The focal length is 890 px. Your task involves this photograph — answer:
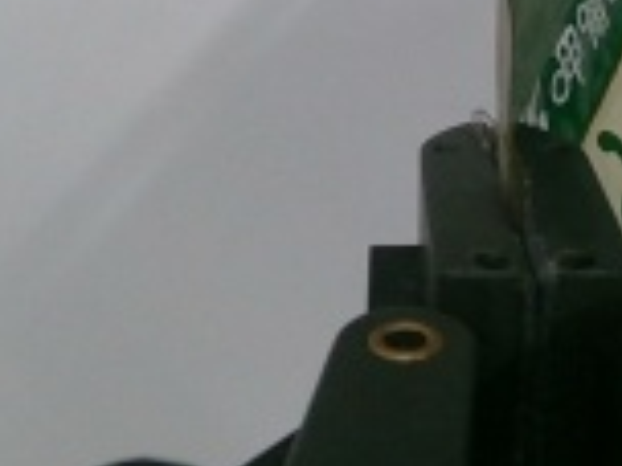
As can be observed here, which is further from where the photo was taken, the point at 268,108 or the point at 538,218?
the point at 268,108

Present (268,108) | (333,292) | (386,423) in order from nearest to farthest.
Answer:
(386,423)
(333,292)
(268,108)

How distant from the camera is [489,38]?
9.50 inches

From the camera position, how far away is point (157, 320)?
8.65 inches

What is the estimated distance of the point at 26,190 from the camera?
0.780 feet

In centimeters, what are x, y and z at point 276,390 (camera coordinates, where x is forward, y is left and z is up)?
(20.9, 0.7, -3.6)

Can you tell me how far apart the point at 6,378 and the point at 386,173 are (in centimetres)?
10.3

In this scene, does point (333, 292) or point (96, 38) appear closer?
point (333, 292)

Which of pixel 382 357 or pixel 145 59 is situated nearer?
pixel 382 357

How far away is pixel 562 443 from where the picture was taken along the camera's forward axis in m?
0.08

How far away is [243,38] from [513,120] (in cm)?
14.6

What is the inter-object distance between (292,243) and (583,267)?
145 millimetres

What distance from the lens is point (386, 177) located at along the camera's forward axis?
228mm

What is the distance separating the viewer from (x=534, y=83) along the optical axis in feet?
0.39

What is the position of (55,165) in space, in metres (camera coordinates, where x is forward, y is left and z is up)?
(0.240, 0.066, 0.018)

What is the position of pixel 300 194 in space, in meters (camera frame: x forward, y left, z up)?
(0.229, 0.002, 0.010)

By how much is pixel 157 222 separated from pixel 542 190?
15.0 cm

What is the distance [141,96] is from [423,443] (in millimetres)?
197

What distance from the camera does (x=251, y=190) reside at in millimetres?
231

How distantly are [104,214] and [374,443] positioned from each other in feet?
0.59

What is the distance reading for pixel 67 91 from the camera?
0.25 meters

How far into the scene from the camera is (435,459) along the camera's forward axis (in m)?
0.06

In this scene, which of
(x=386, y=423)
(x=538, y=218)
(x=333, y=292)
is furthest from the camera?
(x=333, y=292)
